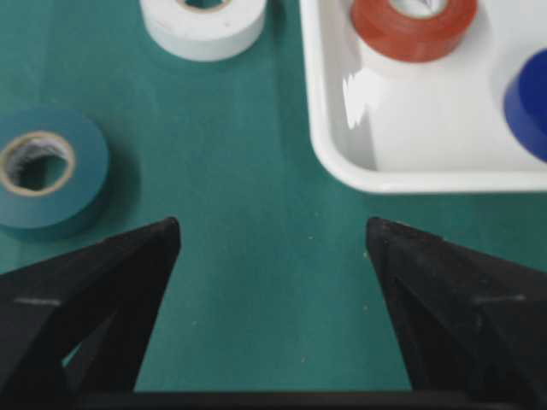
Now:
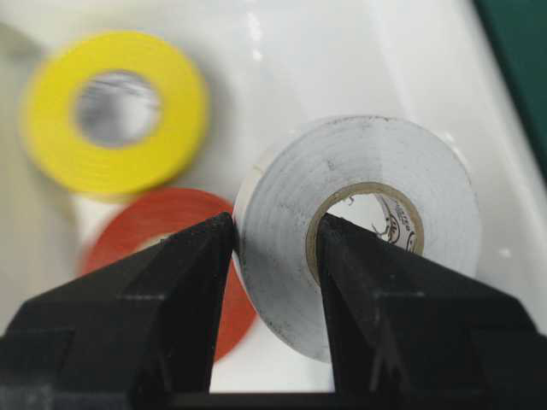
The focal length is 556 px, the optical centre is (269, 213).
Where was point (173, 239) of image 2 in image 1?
on the gripper
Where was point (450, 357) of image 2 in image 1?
on the gripper
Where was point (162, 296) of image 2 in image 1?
on the gripper
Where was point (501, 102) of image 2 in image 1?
out of view
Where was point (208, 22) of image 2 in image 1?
out of view
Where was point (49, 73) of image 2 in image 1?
out of view
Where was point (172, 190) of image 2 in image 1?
out of view
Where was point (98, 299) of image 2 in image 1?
on the gripper
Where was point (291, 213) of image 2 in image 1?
out of view
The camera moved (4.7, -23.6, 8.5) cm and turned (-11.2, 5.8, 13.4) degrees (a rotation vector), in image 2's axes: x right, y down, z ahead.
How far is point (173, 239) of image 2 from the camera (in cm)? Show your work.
In image 1: it moves with the camera, so can't triangulate
Depth by eye: about 12.8 cm
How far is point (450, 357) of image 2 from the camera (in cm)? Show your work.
In image 1: it moves with the camera, so can't triangulate
Depth by eye: about 7.7 cm
